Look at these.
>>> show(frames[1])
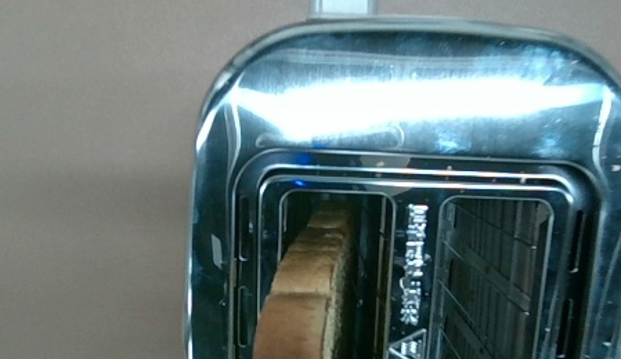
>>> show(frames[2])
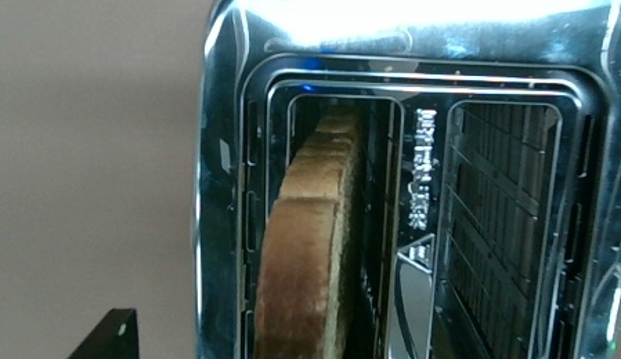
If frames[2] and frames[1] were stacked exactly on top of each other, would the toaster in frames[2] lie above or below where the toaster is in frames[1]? above
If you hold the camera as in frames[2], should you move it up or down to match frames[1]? up
